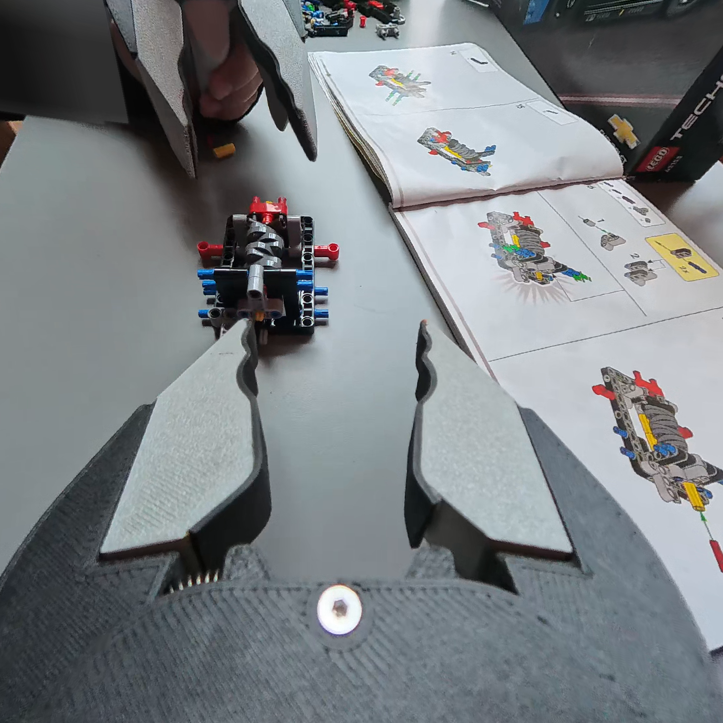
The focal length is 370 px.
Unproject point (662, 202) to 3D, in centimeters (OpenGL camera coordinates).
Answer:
(23.0, 12.3, -29.7)

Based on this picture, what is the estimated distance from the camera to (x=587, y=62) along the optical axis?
1.110 ft

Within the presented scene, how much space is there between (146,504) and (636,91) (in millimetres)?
408

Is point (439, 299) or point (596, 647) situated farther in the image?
point (439, 299)

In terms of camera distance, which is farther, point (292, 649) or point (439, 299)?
point (439, 299)

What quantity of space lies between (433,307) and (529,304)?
5.7 centimetres

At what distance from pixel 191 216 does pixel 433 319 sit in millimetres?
179

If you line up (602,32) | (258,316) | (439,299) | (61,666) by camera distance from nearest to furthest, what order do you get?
(61,666) < (258,316) < (439,299) < (602,32)

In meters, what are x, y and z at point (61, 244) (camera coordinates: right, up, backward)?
(-0.193, 0.075, -0.222)

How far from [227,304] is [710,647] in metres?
0.244

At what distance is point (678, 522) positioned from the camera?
0.169 metres

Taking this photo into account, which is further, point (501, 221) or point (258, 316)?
point (501, 221)

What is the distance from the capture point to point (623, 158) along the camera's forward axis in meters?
0.306

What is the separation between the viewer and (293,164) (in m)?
0.285

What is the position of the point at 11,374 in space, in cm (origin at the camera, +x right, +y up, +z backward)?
(-17.9, -0.7, -17.5)

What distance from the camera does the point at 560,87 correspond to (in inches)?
14.60

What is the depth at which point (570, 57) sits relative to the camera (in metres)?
0.358

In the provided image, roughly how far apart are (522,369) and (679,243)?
0.556 ft

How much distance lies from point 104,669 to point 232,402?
2.15 inches

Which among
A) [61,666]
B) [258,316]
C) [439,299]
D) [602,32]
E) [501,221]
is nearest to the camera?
[61,666]

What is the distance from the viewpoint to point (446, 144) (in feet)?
1.000

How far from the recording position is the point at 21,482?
0.497 ft

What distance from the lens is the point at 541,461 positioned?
0.263 ft
